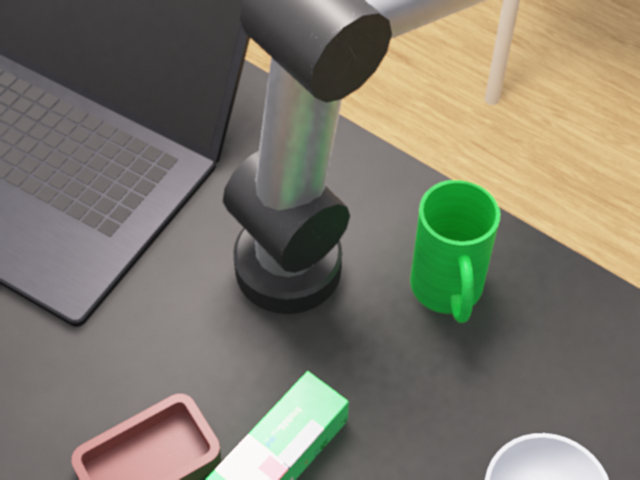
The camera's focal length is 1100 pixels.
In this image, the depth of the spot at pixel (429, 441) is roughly ninety-four centimetres.
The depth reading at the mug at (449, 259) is ninety-four centimetres.
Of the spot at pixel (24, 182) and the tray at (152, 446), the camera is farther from the spot at pixel (24, 182).
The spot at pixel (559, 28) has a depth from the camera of two hundred nineteen centimetres.
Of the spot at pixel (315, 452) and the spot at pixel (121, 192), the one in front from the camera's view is the spot at pixel (315, 452).
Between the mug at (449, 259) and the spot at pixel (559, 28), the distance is one hundred thirty-seven centimetres.
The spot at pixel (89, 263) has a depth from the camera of one hundred three centimetres.
